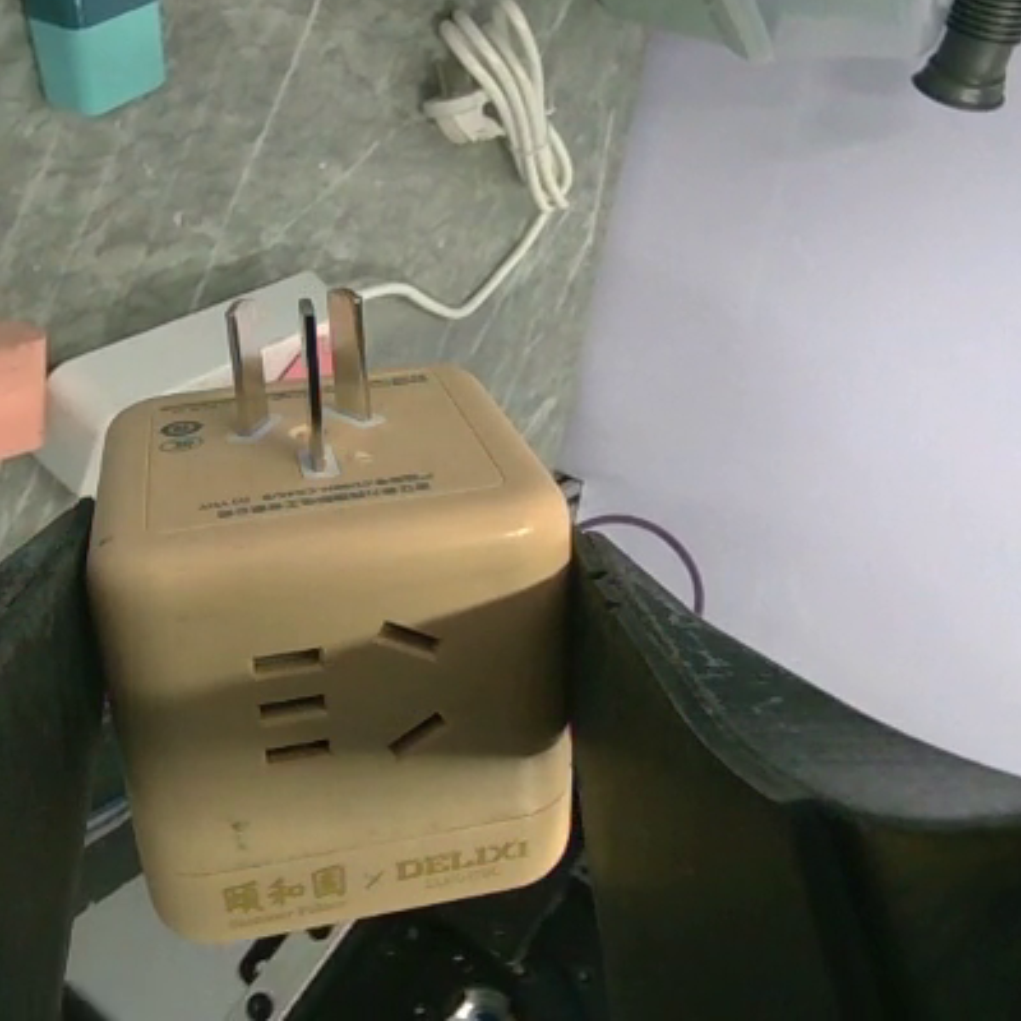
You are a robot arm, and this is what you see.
Q: Rejecting the object shown higher in the frame, which of the tan cube adapter located at (327, 547) or the teal adapter located at (93, 14) would be chosen?
A: the tan cube adapter
Q: Should a rope on the teal adapter located at (93, 14) be pulled leftwards to centre it in the frame?
A: no
Q: If a detector's box for the teal adapter located at (93, 14) landed squarely on the tan cube adapter located at (327, 547), is the box displaced to the left or right of where it belongs?
A: right
Q: If the camera faces along -z, as in OpenGL, which would have the smaller z coordinate, the teal adapter located at (93, 14) or the tan cube adapter located at (327, 547)?
A: the teal adapter
